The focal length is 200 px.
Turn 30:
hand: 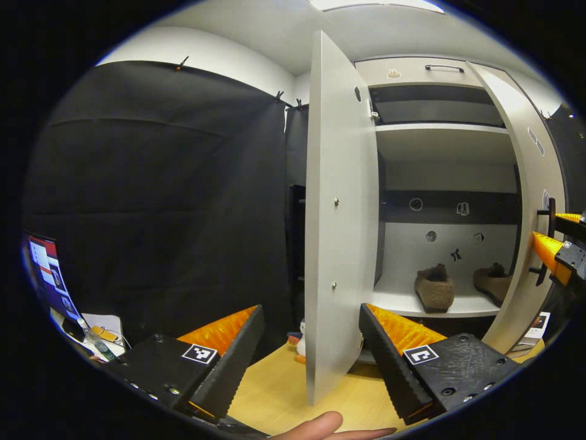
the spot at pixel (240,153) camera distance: 84.4 centimeters.
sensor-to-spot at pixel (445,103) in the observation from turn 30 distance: 34.1 centimeters.
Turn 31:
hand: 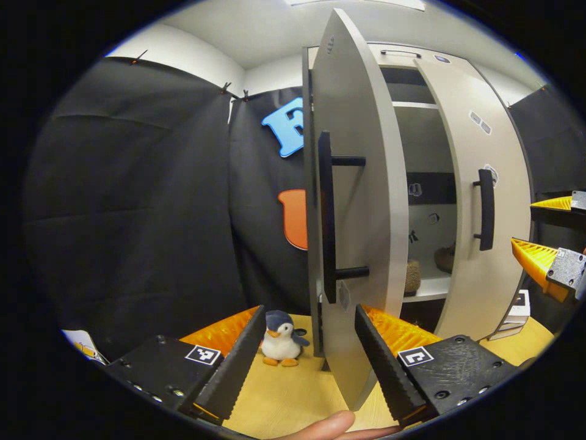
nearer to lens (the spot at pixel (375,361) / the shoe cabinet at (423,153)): The spot at pixel (375,361).
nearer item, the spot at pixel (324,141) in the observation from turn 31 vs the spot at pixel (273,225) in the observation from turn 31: The spot at pixel (324,141) in the observation from turn 31.
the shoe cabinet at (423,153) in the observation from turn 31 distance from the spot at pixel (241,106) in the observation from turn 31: 121.2 centimeters.
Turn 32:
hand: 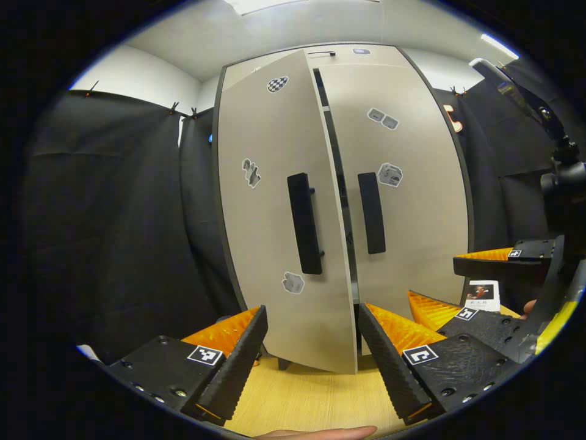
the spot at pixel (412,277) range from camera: 33.1 centimeters.
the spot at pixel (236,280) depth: 41.2 centimeters.
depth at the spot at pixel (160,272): 75.7 centimeters.
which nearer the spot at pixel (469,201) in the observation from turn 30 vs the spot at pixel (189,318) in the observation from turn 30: The spot at pixel (469,201) in the observation from turn 30.
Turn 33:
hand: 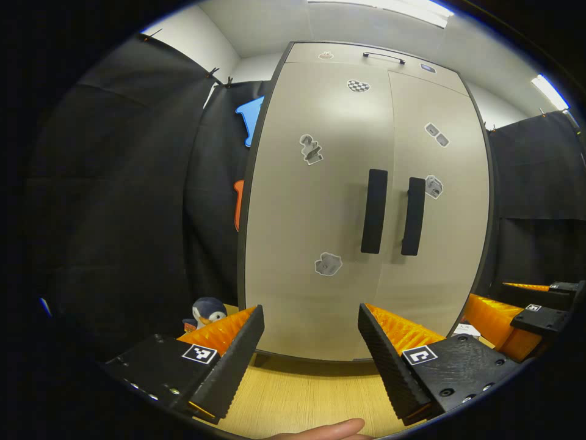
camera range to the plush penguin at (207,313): 46.3 centimeters.
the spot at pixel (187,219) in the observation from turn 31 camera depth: 77.0 centimeters.
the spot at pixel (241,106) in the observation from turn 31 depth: 112.2 centimeters.
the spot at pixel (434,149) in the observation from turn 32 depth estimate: 29.8 centimeters.
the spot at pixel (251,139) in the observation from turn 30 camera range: 88.9 centimeters.
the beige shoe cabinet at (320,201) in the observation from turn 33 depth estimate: 34.1 centimeters.
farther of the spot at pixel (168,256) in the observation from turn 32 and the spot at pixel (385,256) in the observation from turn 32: The spot at pixel (168,256) in the observation from turn 32.
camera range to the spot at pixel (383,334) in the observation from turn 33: 9.0 centimeters.
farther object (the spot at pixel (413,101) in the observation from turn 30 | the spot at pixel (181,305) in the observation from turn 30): The spot at pixel (181,305) in the observation from turn 30.
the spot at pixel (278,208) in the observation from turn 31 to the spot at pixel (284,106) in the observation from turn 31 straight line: 75.4 centimeters.
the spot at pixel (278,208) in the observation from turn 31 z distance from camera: 104.9 centimeters.
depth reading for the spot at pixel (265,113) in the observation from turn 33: 36.0 centimeters.
